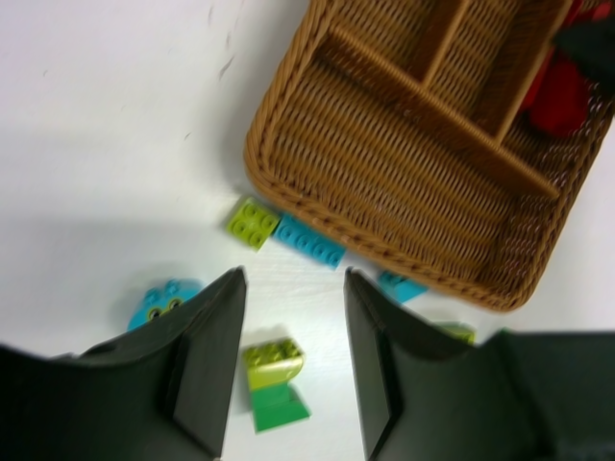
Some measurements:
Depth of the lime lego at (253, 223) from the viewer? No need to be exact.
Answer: The lime lego at (253, 223) sits about 294 mm away.
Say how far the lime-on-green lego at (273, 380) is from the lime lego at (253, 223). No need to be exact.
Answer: Just about 129 mm.
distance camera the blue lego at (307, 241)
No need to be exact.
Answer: Roughly 308 mm.
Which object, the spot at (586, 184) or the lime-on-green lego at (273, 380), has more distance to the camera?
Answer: That's the spot at (586, 184).
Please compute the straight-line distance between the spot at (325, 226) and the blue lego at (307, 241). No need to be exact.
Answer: Looks like 41 mm.
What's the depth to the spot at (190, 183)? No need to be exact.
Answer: Approximately 296 mm.
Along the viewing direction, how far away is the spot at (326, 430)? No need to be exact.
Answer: Looks like 361 mm.
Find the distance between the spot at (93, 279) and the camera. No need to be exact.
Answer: I'd estimate 282 mm.
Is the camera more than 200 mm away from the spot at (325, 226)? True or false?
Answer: True.
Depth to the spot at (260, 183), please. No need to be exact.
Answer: 252 mm.
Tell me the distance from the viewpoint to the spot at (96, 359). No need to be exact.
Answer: Somewhere near 63 mm.
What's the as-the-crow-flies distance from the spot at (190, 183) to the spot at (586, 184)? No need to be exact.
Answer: Best guess: 436 mm.
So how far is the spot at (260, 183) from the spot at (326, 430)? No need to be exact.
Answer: It comes to 254 mm.
